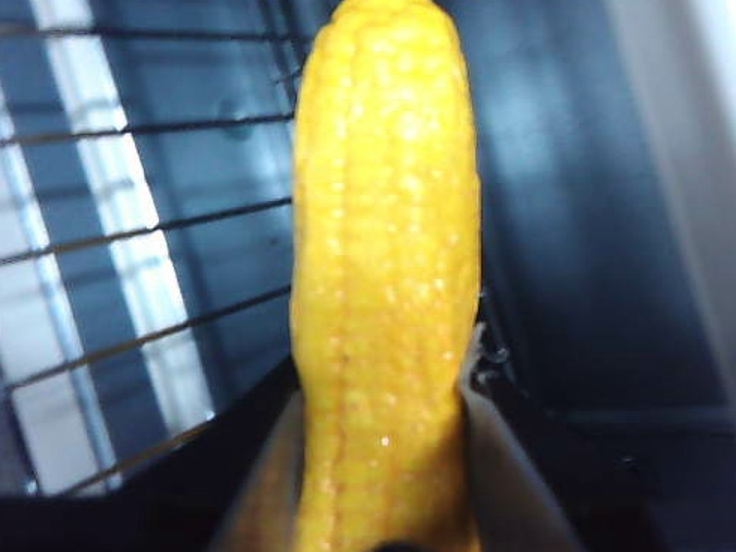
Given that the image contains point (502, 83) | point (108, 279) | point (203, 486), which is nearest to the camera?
point (203, 486)

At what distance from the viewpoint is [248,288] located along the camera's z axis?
25.9cm

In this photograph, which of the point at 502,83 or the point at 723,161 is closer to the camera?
the point at 723,161

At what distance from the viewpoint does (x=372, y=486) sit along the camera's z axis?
0.361ft

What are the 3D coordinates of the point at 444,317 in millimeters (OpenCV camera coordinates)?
(13, 7, 112)

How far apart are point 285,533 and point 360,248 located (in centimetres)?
4.6

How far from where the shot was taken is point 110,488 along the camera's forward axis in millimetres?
215

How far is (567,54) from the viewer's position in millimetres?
267

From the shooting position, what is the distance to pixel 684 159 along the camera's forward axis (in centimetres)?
10.5

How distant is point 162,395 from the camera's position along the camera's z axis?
0.23 m

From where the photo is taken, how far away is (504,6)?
0.904 feet

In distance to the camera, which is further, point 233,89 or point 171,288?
point 233,89

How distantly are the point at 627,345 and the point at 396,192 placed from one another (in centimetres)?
21.0

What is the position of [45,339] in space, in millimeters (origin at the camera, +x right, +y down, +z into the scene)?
(-96, 19, 207)

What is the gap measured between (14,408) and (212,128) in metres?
0.12

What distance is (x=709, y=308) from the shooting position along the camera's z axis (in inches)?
4.30

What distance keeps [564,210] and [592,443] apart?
0.11 metres

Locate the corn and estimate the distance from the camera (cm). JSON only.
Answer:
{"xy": [381, 230], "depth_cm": 10.9}
